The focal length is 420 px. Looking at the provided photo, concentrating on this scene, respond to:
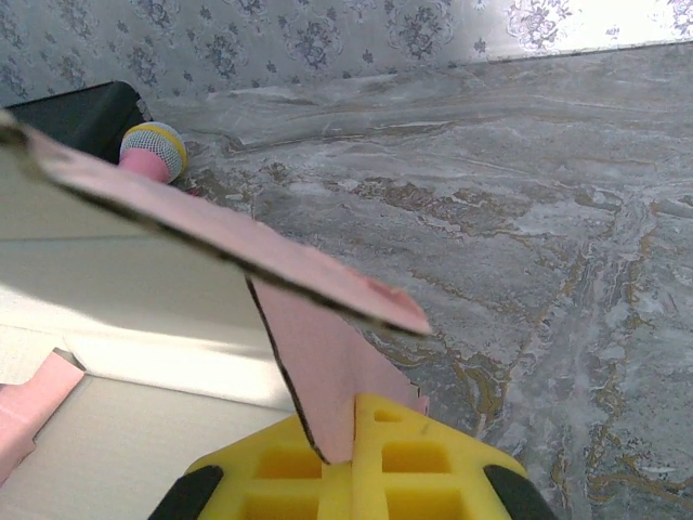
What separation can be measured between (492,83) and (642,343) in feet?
0.925

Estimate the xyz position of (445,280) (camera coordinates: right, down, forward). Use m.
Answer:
(0.055, 0.011, 0.239)

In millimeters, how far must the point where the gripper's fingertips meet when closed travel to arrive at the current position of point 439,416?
106

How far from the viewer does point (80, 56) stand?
21.21 inches

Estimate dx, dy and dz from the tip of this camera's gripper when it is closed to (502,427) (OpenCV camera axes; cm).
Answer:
(6.4, 3.5, 8.4)

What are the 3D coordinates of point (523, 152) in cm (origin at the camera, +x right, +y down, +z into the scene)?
(12.8, -7.9, 30.7)

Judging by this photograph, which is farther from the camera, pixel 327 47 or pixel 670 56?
pixel 327 47

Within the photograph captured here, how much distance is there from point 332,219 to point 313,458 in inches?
9.15

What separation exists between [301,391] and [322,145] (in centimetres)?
32.6

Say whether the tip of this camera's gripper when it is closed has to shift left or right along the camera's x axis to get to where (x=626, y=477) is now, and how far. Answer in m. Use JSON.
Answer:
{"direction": "right", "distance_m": 0.103}

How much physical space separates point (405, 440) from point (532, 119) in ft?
1.080

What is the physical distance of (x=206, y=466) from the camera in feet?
0.212

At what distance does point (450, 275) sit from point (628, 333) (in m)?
0.089

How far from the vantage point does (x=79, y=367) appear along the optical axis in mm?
229

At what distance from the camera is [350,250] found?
270 millimetres

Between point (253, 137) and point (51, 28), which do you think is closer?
point (253, 137)

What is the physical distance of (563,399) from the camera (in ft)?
0.591

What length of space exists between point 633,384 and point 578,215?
0.363 ft

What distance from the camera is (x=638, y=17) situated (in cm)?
37.2

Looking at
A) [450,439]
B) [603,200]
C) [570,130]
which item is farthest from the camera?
[570,130]

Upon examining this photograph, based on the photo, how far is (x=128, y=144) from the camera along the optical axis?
1.108 ft

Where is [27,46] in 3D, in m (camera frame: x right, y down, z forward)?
(-0.418, -0.280, 0.548)

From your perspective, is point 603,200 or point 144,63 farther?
point 144,63

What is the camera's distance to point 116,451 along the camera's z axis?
201 millimetres

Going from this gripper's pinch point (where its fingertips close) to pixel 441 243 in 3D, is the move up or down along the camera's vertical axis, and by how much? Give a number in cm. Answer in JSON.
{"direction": "up", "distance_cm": 4.6}

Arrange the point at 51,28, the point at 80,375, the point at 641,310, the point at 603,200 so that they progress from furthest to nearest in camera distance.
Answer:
the point at 51,28, the point at 603,200, the point at 80,375, the point at 641,310

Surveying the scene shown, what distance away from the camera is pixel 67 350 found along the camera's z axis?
0.214 metres
